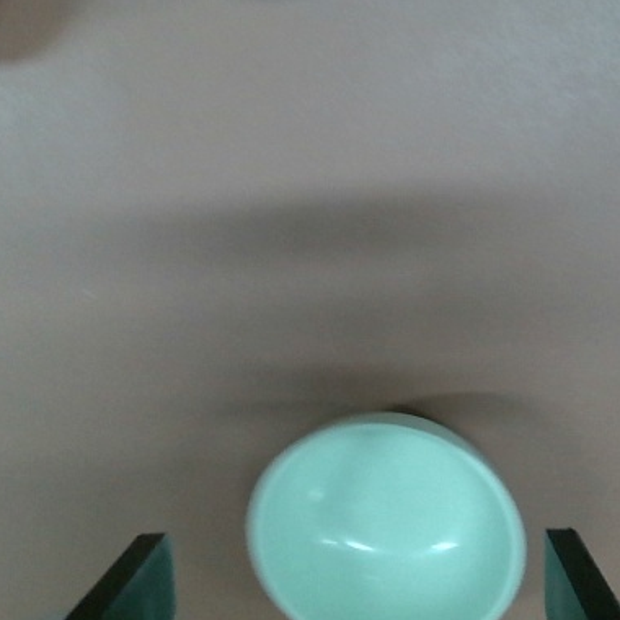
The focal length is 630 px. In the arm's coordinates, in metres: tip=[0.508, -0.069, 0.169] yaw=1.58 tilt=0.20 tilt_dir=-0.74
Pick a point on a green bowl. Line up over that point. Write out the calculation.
Green bowl: pixel (385, 534)
Spot straight below the gripper: (422, 339)
Offset right in the picture: about -0.021 m
Offset up in the picture: about -0.115 m
Picture right, in the arm's axes = (cos(yaw), sin(yaw)) = (cos(1.58), sin(1.58)) = (-0.009, 1.000)
Picture up, in the arm's axes = (-sin(yaw), cos(yaw)) = (-1.000, -0.009)
Move = offset right * picture right + offset up * picture up = -0.021 * (-0.009, 1.000) + (-0.115) * (-1.000, -0.009) = (0.115, -0.020) m
Goal = tip + move = (0.508, -0.069) + (0.115, -0.020) = (0.623, -0.089) m
Distance to move = sqrt(0.115^2 + (-0.020)^2) = 0.117 m
Lined up already (within 0.02 m)? 0.117 >= 0.02, so no
